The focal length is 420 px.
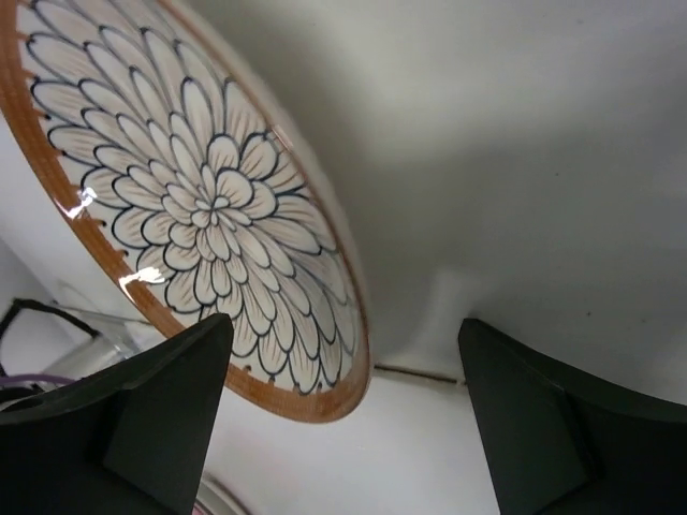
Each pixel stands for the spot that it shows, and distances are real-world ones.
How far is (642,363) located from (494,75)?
0.275ft

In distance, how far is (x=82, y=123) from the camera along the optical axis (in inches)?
7.66

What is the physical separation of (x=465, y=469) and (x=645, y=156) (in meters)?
0.16

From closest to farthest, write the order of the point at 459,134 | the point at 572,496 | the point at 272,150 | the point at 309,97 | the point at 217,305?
the point at 572,496
the point at 459,134
the point at 309,97
the point at 272,150
the point at 217,305

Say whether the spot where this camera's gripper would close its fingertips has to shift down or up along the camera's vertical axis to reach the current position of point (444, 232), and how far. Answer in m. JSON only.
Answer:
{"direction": "up", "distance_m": 0.031}

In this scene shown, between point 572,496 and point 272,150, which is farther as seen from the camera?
point 272,150

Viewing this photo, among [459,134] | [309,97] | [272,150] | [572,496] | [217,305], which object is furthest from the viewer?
[217,305]

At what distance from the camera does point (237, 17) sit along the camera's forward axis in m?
0.12

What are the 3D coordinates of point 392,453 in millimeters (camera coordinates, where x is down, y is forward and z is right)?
(106, 233, 23)

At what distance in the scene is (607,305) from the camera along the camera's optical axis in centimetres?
10.7

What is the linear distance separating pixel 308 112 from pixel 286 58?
0.02 metres

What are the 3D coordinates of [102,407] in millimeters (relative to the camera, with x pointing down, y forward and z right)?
(25, 71, -42)

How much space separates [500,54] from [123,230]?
21.3 centimetres

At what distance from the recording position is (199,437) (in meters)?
0.12

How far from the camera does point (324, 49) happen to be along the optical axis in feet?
0.36

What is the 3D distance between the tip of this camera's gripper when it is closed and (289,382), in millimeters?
71

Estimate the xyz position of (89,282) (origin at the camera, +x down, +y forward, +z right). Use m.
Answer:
(0.021, 0.445, -0.278)

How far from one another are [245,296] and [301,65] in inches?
4.87

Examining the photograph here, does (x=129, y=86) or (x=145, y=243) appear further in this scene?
(x=145, y=243)

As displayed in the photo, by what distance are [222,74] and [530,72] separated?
9.4 centimetres

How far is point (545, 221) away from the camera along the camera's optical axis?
0.10 metres

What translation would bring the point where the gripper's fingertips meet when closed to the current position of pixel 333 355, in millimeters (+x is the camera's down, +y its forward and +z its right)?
(18, 32, -5)

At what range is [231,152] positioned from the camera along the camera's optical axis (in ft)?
0.52

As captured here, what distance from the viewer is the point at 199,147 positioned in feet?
0.55

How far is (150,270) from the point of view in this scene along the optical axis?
238mm

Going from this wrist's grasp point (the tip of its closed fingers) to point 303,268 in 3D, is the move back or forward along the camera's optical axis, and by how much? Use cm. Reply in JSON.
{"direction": "forward", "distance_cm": 2.4}

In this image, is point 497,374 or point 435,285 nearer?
point 497,374
